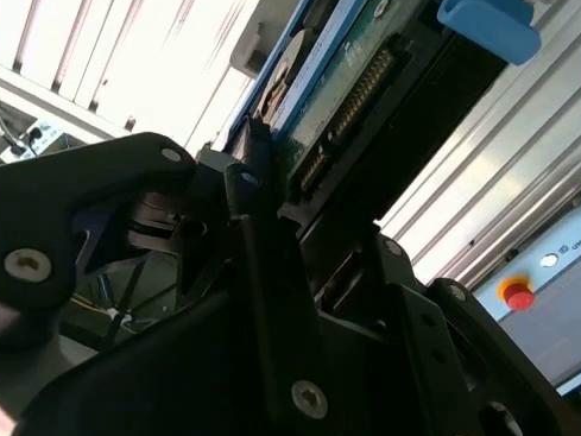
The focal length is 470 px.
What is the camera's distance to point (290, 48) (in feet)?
0.615

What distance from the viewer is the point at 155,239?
0.107m

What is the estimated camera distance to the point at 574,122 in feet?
1.568

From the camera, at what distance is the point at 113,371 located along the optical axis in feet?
0.204

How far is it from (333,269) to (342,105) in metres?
0.045

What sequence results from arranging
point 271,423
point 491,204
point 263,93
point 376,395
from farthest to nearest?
point 491,204
point 263,93
point 376,395
point 271,423

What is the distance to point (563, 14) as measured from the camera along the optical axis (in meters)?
0.421

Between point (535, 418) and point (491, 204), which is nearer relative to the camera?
point (535, 418)

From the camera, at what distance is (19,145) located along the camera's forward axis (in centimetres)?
136.0

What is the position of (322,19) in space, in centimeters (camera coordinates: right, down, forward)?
(1.2, -7.4, 17.3)

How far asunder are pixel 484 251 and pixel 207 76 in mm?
374

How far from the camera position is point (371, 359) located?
9.0 centimetres

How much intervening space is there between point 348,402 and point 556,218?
540 mm

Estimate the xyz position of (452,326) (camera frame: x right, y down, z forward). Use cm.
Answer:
(3.8, 2.6, 11.5)

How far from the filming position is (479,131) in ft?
1.583

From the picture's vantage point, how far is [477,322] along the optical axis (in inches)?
4.48

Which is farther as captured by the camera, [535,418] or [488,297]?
[488,297]

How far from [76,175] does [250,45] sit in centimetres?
36.8

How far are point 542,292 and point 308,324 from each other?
1.825 feet

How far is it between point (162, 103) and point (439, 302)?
405 mm

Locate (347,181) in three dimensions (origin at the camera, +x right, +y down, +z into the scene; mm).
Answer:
(14, -9, 121)

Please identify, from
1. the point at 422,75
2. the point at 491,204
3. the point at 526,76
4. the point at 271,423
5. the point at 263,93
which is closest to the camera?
the point at 271,423

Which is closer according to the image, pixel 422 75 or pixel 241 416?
pixel 241 416
